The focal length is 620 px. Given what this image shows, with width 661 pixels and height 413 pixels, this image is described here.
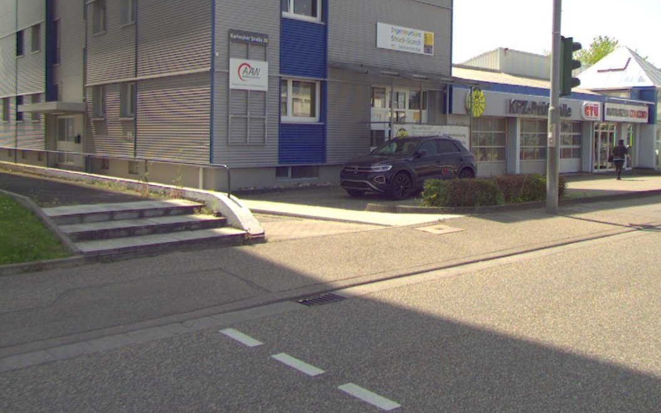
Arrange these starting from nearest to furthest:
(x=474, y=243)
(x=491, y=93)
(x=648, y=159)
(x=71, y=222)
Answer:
(x=71, y=222) → (x=474, y=243) → (x=491, y=93) → (x=648, y=159)

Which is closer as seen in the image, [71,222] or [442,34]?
[71,222]

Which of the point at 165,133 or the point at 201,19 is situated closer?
the point at 201,19

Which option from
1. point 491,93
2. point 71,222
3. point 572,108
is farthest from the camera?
point 572,108

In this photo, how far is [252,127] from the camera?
669 inches

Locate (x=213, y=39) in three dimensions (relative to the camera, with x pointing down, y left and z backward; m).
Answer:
(-4.22, 3.07, -15.94)

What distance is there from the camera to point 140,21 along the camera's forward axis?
18978mm

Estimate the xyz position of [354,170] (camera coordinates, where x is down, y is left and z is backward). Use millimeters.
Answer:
(-884, -593, -15665)

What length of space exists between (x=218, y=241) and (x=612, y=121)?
98.7 feet

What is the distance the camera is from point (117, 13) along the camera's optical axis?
20171 mm

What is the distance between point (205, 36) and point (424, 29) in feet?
28.9

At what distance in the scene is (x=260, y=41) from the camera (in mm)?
16941

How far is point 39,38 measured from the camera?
86.0ft

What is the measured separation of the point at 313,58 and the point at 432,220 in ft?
30.0

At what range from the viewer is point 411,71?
63.9 feet

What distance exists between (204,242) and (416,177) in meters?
8.94

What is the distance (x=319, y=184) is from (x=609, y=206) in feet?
25.9

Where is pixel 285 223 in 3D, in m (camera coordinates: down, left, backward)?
(0.26, 0.74, -10.39)

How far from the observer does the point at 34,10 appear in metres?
26.4

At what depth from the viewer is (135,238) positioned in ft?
24.1

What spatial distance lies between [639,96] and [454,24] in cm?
1585

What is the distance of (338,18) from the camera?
743 inches

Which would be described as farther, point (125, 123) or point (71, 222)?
point (125, 123)
